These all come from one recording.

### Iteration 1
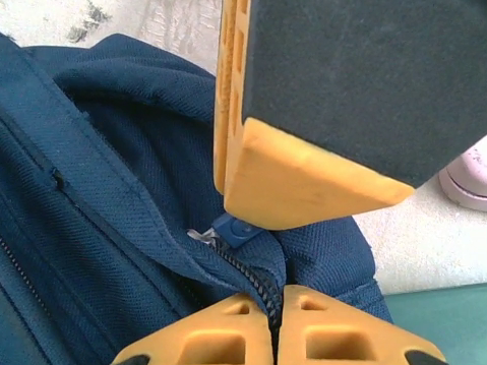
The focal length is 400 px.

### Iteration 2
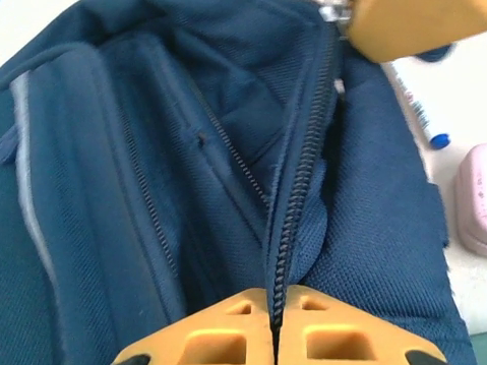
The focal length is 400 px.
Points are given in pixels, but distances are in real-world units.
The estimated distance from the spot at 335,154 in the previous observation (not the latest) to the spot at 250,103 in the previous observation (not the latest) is 1.6 cm.
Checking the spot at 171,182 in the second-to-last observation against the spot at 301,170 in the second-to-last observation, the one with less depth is the spot at 301,170 in the second-to-last observation.
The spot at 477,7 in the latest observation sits 8.2 cm from the camera.
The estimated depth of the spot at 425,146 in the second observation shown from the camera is 28.1 cm.
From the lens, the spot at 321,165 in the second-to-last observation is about 6.5 cm away.
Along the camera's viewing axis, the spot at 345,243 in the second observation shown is 10.1 cm out.
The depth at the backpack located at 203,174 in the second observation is 13.9 cm.
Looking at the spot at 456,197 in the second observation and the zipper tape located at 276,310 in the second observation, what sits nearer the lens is the zipper tape located at 276,310 in the second observation.
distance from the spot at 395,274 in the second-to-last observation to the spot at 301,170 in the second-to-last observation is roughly 13.1 cm
